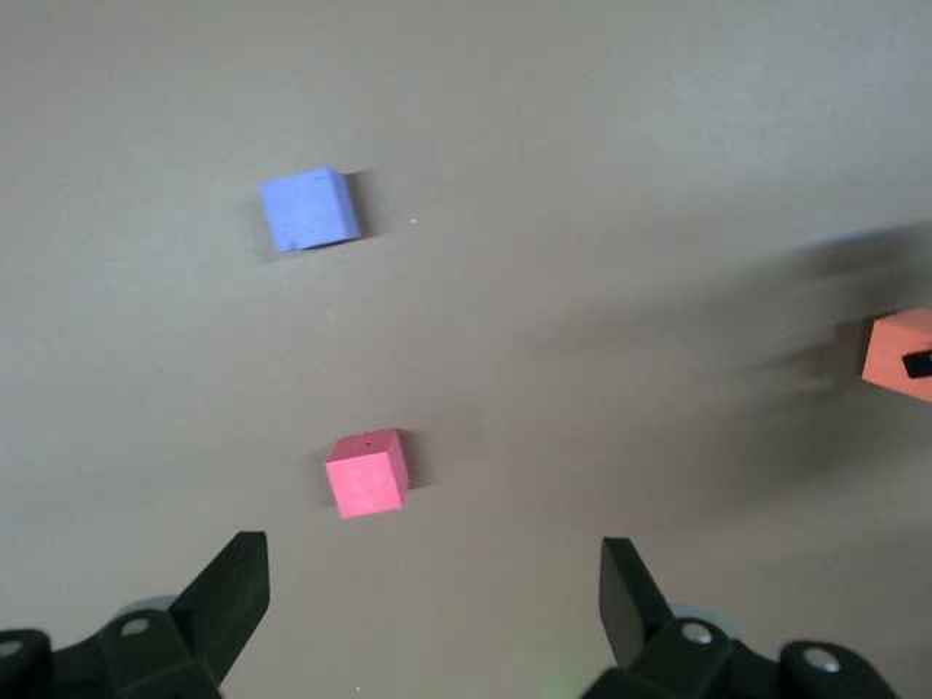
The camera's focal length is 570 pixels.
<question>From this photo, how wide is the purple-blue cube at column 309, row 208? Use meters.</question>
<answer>I'd say 0.073 m.</answer>
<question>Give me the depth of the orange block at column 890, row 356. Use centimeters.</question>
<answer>Approximately 50.6 cm.</answer>
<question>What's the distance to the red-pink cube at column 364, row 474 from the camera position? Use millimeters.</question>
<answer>Roughly 525 mm.</answer>
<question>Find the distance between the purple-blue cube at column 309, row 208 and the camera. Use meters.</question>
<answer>I'd say 0.469 m.</answer>
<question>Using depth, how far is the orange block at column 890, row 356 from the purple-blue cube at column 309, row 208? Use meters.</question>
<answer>The distance is about 0.530 m.</answer>
